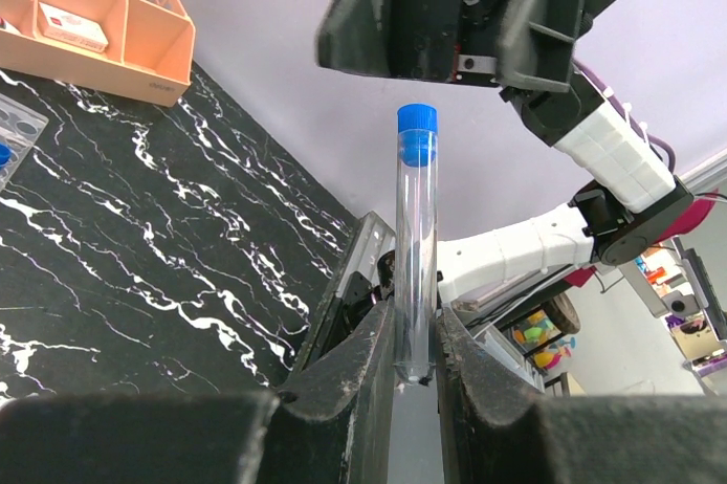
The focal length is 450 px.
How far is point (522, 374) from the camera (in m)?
1.008
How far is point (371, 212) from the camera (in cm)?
82.4
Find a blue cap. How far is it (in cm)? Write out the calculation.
Pixel: (417, 115)
Endpoints: (398, 118), (436, 118)
Span in pixels = 436 - 398 = 38 px
Real span ≈ 1.1 cm
Distance from the camera = focal length · real span / span in pixels = 450 · 1.1 / 38 = 13.0 cm
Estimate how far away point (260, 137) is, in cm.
69.7
